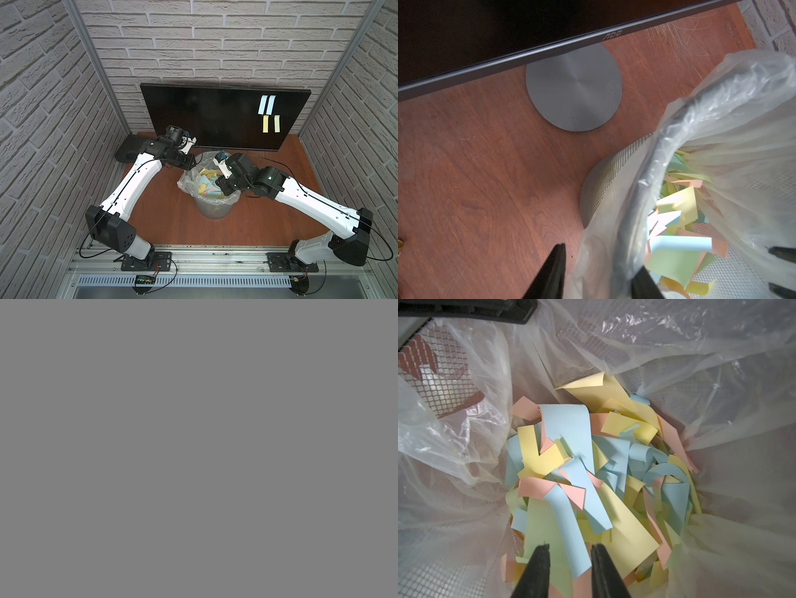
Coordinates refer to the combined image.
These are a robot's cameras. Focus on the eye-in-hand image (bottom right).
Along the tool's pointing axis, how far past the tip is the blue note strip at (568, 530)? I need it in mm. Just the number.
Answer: 56
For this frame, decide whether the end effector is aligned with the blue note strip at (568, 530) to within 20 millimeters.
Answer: no
